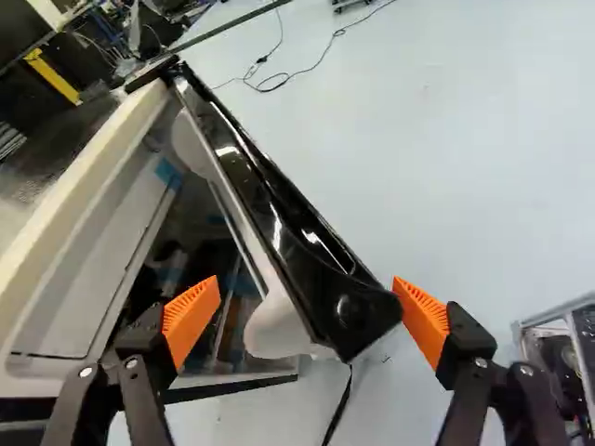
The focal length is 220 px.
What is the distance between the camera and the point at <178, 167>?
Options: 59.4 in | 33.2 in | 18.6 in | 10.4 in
18.6 in
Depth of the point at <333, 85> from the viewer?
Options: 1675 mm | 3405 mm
1675 mm
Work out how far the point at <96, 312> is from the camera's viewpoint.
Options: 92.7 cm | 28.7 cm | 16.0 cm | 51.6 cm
28.7 cm
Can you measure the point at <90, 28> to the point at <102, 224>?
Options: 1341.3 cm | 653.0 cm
653.0 cm
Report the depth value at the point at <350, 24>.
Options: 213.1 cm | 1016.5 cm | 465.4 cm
213.1 cm
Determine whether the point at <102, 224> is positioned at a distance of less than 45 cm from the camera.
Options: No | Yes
Yes
